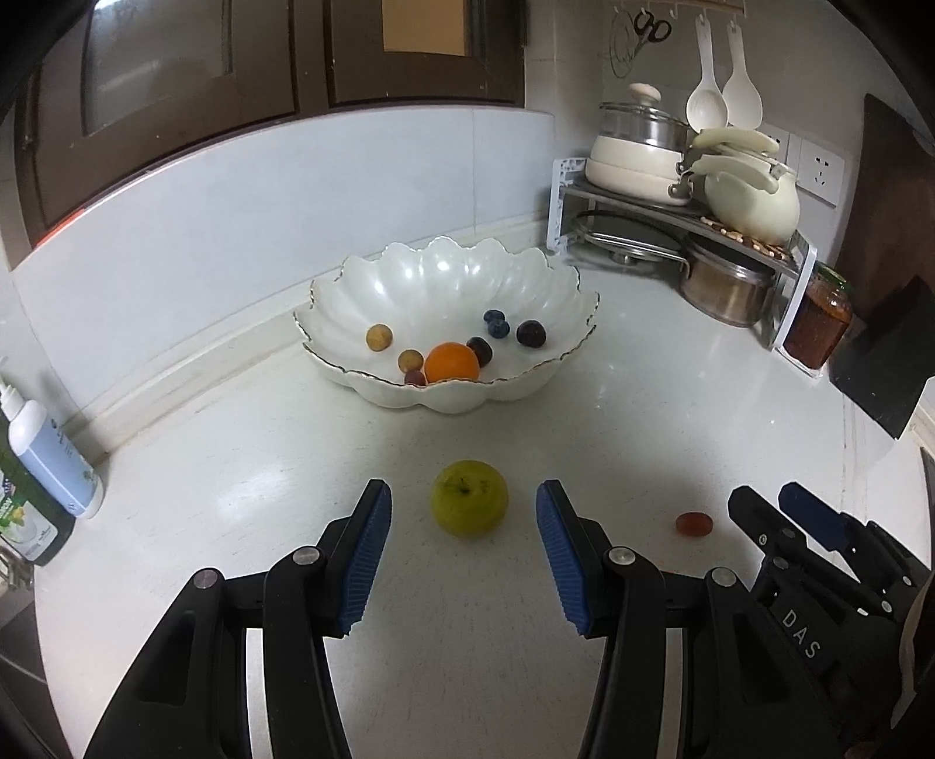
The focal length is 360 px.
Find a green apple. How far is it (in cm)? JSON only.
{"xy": [468, 497], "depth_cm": 20.1}
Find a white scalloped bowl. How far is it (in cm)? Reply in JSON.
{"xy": [350, 286], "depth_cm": 38.1}
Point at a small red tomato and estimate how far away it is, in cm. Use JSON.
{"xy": [695, 524], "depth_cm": 20.5}
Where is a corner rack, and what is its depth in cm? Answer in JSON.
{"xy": [687, 216], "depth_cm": 39.1}
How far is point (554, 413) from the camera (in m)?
0.30
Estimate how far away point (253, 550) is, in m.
0.21
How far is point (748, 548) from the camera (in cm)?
19.1
